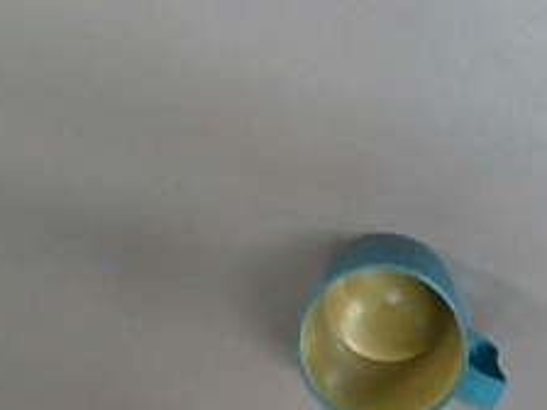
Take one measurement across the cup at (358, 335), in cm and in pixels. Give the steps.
True size ≈ 9.3 cm
Endpoints: (299, 348), (461, 315)
Size in the image = √((461 − 299)² + (348 − 315)²) = 165 px
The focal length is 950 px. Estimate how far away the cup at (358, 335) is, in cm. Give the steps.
Distance = focal length × true size / size in the image = 950 × 9.3 / 165 = 53.5 cm
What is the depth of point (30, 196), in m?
0.532
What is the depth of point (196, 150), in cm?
52.1
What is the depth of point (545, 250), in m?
0.524
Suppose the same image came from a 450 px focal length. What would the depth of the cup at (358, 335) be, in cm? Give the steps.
Distance = focal length × true size / size in the image = 450 × 9.3 / 165 = 25.4 cm
